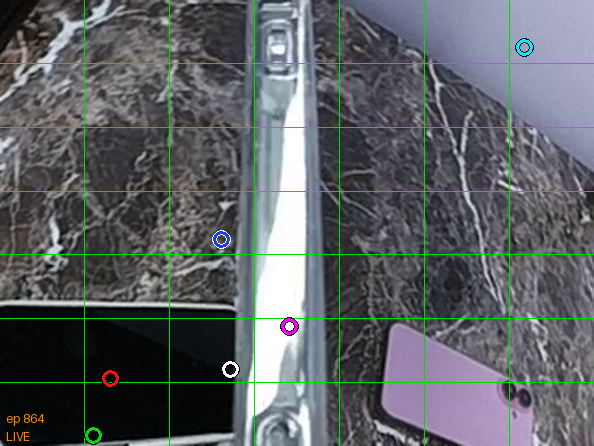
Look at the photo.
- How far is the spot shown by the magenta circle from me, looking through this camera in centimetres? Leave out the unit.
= 7.3
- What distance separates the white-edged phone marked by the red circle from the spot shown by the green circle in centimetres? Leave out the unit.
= 3.1
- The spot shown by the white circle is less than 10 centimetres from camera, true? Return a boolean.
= False
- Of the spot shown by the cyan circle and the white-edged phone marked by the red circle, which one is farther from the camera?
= spot shown by the cyan circle
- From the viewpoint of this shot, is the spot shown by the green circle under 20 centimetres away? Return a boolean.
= False
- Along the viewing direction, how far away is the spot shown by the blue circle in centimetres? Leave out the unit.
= 38.7
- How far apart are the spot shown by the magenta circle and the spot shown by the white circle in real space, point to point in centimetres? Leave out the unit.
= 27.0
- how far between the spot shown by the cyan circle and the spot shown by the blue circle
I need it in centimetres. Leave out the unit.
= 48.0
